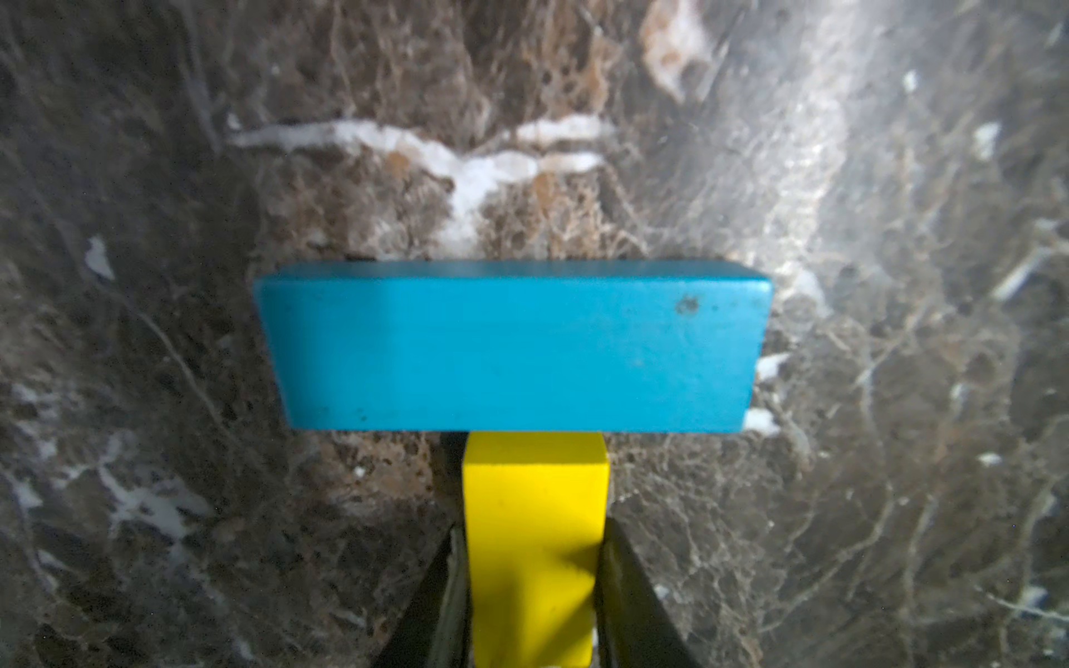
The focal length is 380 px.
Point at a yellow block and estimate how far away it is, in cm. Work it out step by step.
Pixel: (536, 479)
Endpoints: (468, 550), (598, 550)
Span in pixels = 598 − 468 = 130 px
Actual span ≈ 2.8 cm
Distance from the camera = focal length × actual span ÷ span in pixels = 380 × 2.8 ÷ 130 = 8.2 cm
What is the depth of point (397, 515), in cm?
10.0
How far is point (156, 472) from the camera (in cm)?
9.8
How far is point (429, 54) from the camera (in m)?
0.066
